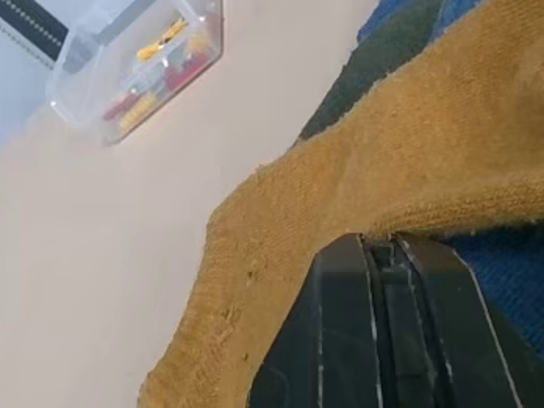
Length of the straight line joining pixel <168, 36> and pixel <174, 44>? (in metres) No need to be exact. 0.07 metres.
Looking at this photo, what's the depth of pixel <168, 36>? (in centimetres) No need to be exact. 40 centimetres.
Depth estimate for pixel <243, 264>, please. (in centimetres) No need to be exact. 16 centimetres.
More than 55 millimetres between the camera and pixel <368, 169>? Yes.
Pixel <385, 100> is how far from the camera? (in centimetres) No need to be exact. 13 centimetres.
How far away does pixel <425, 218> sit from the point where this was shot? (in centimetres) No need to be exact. 9 centimetres.
